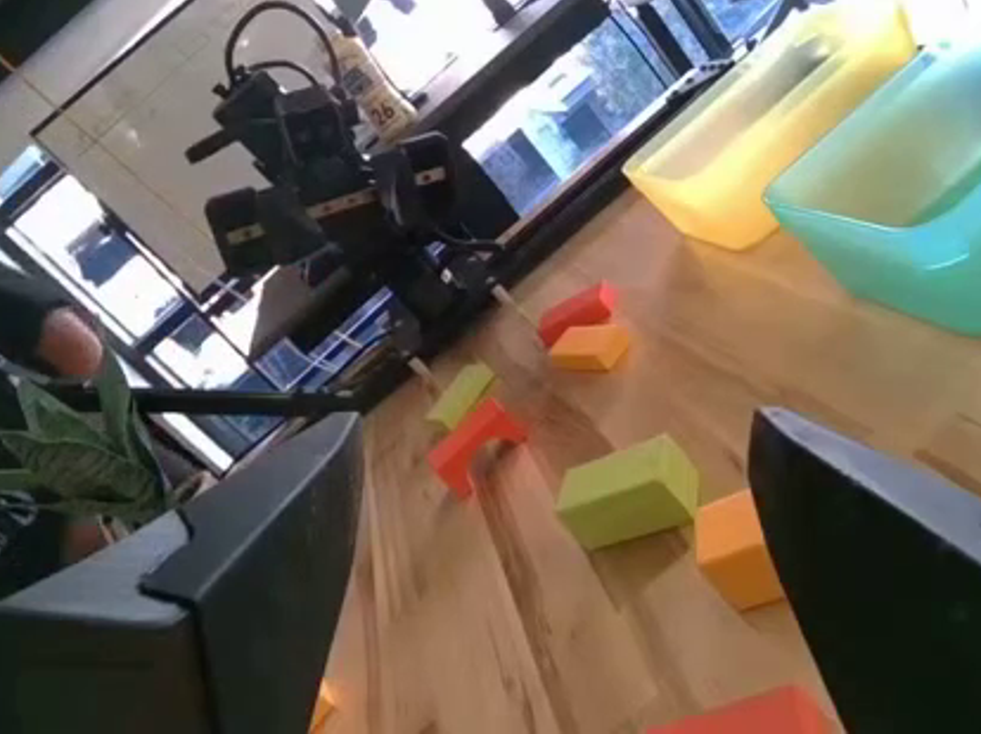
Which side of centre would the orange block near (738,567) appear on in a copy of this photo wrongly mirrored left-to-right twice, left or right?
Options: left | right
=> right
Were the photo printed and hung upside down on a wall, which of the red block near (489,425) or the orange block near (738,567) would be seen nearer the floor?
Options: the orange block | the red block
=> the red block
Does the orange block near (738,567) fail to be farther from the camera than the red block near (489,425)?
Options: yes | no
=> yes
